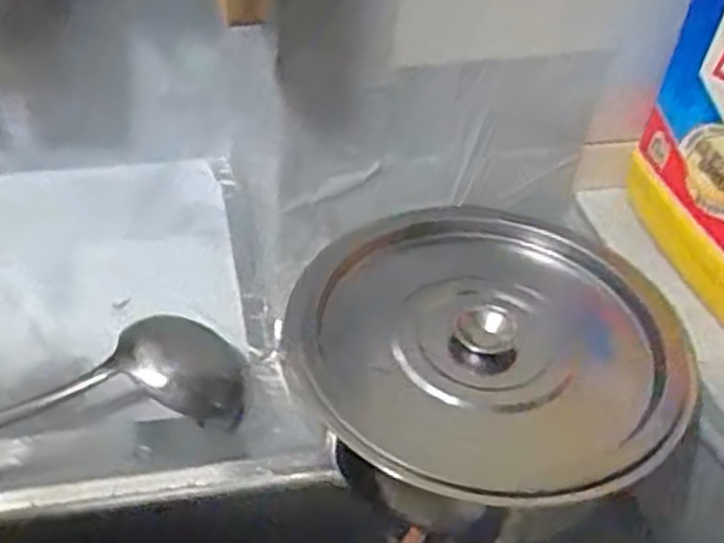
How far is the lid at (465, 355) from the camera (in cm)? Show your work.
Edge pixels: (283, 350), (694, 350)
Real span: about 21.0 cm
Span in pixels = 694 - 283 = 411 px
Focal length: about 820 px
Distance from the camera = focal length * real span / span in pixels = 820 * 21.0 / 411 = 41.9 cm
